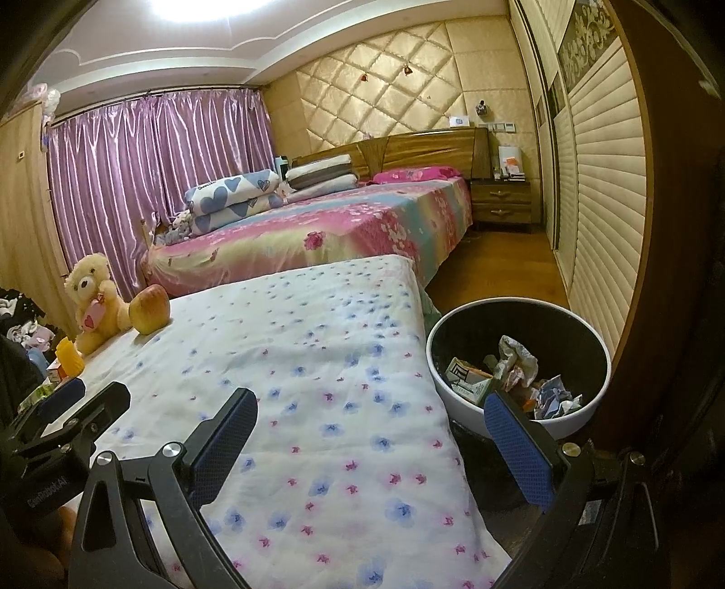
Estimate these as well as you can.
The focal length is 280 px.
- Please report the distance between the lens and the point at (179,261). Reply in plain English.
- From the viewpoint of this photo, the point at (179,261) is 1.25 m away.
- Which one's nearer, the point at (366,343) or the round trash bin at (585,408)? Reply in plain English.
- Of the point at (366,343) and the round trash bin at (585,408), the camera is closer to the round trash bin at (585,408).
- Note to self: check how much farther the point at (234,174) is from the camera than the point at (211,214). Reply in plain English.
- The front-to-back separation from the point at (211,214) back to the point at (234,174) is 1.00 m.
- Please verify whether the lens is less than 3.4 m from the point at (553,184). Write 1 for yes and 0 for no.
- 1
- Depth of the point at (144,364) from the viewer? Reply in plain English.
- The camera depth at the point at (144,364) is 0.31 m.
